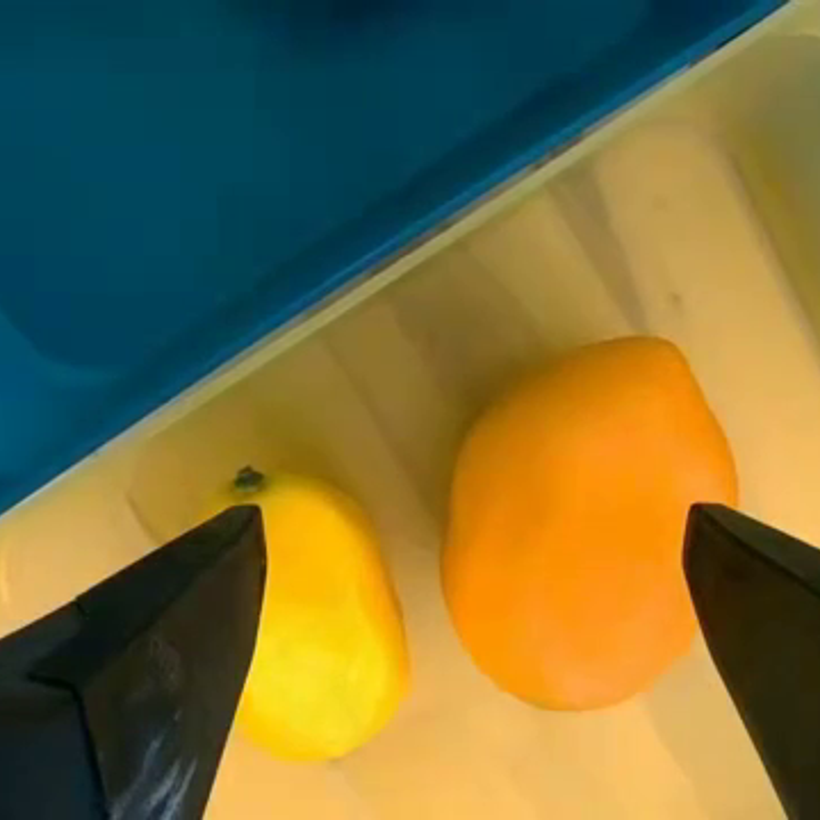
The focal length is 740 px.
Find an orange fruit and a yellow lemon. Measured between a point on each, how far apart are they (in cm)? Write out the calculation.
Orange fruit: pixel (593, 454), depth ≈ 13.1 cm
Yellow lemon: pixel (324, 691), depth ≈ 14.9 cm
Offset in the image plane ≈ 7.0 cm
Depth offset = 14.9 − 13.1 = 1.8 cm
Total distance = √(offset in the image plane² + depth offset²) = √(7.0² + 1.8²) = 7.2 cm
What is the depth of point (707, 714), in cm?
21.1
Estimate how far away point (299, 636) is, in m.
0.145
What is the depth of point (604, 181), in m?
0.173
